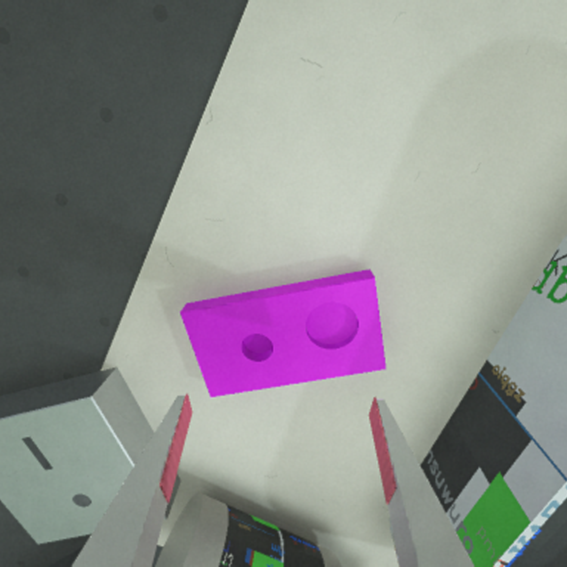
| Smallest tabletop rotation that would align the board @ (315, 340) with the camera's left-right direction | 12° |
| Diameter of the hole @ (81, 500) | 1 cm |
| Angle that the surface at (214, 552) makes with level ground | 74° |
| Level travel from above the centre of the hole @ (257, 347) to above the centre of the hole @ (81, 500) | 11 cm |
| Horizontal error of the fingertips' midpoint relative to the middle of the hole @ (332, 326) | 2 cm |
